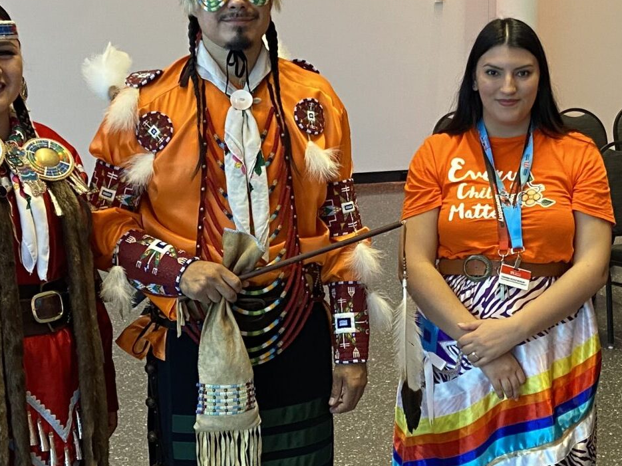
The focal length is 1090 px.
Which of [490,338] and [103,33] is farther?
[103,33]

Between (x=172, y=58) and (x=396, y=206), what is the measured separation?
2.20 m

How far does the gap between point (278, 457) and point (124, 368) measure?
293 cm

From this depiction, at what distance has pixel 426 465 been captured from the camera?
84.5 inches

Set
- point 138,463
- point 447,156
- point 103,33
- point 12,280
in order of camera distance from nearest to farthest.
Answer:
point 12,280 < point 447,156 < point 138,463 < point 103,33

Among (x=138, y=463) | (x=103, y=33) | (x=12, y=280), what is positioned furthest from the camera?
(x=103, y=33)

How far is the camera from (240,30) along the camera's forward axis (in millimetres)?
1935

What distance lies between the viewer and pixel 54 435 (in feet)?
6.16

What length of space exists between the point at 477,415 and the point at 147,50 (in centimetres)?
703

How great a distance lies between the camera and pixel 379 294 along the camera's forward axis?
216 centimetres

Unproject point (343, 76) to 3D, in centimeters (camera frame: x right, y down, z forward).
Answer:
(28, -129, 915)

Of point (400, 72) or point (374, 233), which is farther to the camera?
point (400, 72)

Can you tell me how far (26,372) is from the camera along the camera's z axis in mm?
1830

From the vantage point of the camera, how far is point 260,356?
1.99 meters

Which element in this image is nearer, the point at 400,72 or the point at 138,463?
the point at 138,463

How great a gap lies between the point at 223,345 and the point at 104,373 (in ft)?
0.76

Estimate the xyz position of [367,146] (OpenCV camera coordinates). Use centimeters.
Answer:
(49, -73, 934)

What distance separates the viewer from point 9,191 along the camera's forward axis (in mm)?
1815

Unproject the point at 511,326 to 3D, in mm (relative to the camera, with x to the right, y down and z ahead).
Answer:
(369, 172, 1976)

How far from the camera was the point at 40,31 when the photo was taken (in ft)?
27.5

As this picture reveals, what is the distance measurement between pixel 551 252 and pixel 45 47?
697 cm

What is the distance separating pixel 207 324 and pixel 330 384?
1.04 ft

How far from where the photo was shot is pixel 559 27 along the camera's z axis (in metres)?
9.64
